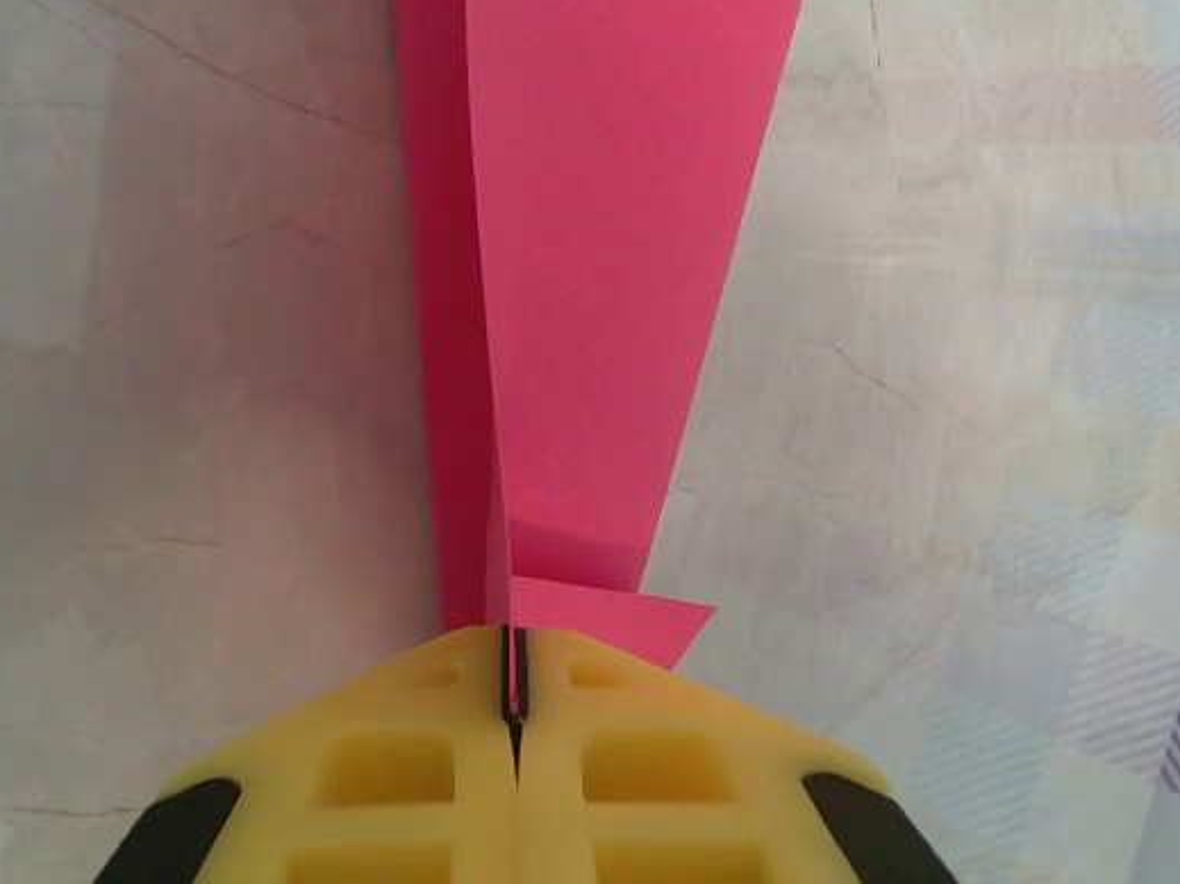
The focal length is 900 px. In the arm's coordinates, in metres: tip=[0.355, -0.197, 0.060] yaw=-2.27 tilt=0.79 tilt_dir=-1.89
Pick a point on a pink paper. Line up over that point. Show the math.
Pink paper: pixel (590, 251)
Spot straight below the gripper: (307, 558)
Offset right in the picture ≈ 0.050 m
Offset up in the picture ≈ 0.040 m
Picture right, in the arm's axes = (cos(yaw), sin(yaw)) = (cos(-2.27), sin(-2.27)) = (-0.644, -0.765)
Picture up, in the arm's axes = (-sin(yaw), cos(yaw)) = (0.765, -0.644)
Move = offset right * picture right + offset up * picture up = 0.050 * (-0.644, -0.765) + 0.040 * (0.765, -0.644) = (-0.002, -0.064) m
Target = tip + move = (0.355, -0.197) + (-0.002, -0.064) = (0.353, -0.261) m
Length of the move = sqrt((-0.002)^2 + (-0.064)^2) = 0.064 m
Already lined up (within 0.02 m)? 0.064 >= 0.02, so no
